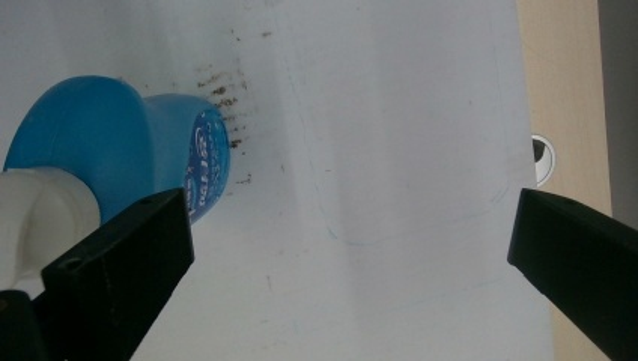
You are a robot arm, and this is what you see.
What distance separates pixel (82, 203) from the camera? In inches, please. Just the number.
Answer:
4.0
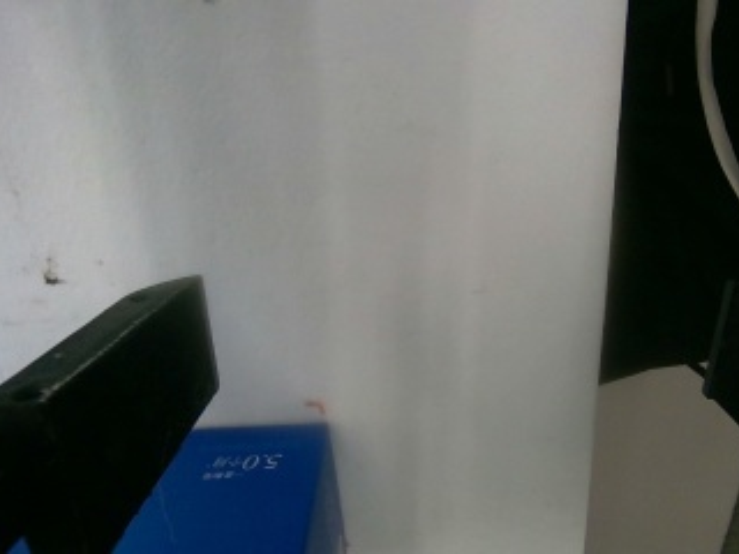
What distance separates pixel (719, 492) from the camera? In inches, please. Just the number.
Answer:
40.7
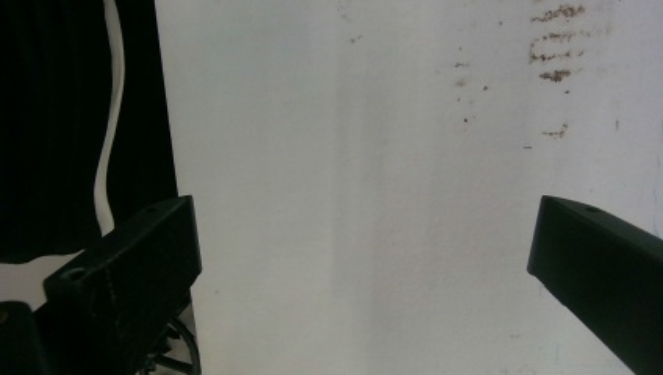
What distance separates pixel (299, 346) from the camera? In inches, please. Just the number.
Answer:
9.5
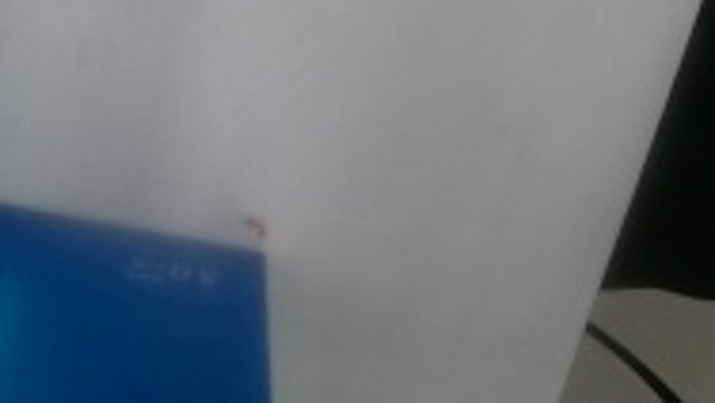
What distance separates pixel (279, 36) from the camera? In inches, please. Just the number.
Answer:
11.7
